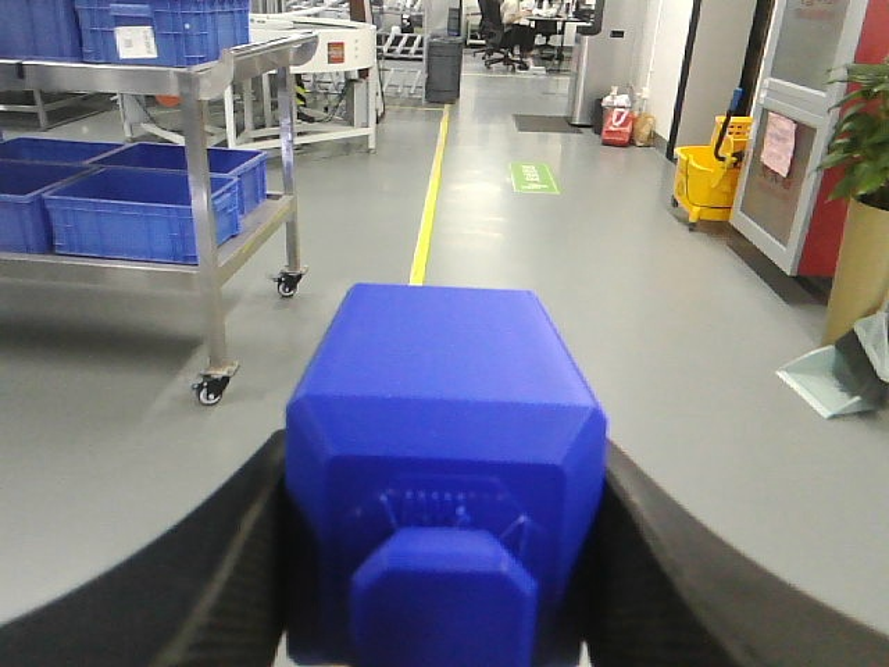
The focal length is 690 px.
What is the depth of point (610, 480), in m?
0.101
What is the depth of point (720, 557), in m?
0.082
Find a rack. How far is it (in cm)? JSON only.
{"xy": [196, 84], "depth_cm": 156.4}
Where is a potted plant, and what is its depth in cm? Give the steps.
Pixel: (859, 142)
Endpoints: (854, 64), (854, 324)
Span in pixels = 324 - 64 = 260 px
True span ≈ 80.8 cm
Distance from the camera = focal length · true span / span in pixels = 690 · 80.8 / 260 = 214.4 cm
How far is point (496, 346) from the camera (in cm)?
11.6
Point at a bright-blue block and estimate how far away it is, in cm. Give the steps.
Pixel: (442, 410)
Endpoints: (286, 468), (603, 468)
Span in pixels = 603 - 286 = 317 px
True span ≈ 4.5 cm
Distance from the camera = focal length · true span / span in pixels = 690 · 4.5 / 317 = 9.8 cm
